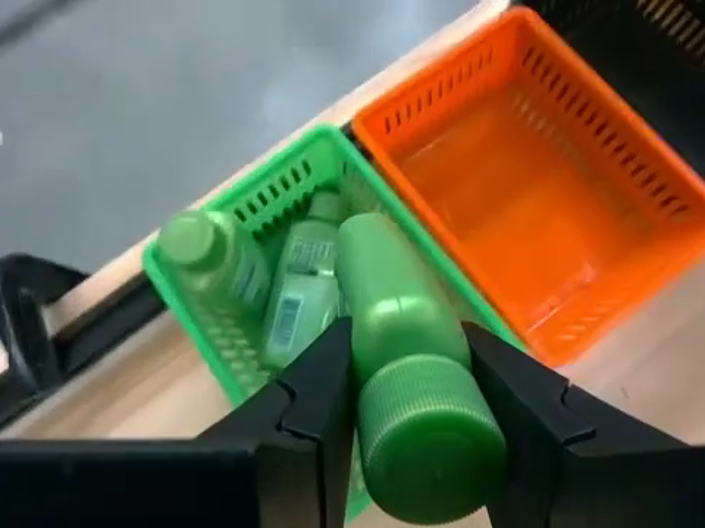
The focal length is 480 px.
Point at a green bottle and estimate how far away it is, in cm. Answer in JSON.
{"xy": [209, 247], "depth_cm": 17.8}
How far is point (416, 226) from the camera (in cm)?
21.8
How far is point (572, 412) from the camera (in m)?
0.065
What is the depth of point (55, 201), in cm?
122.4
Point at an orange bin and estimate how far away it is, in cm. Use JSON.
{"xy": [572, 213], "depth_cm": 27.4}
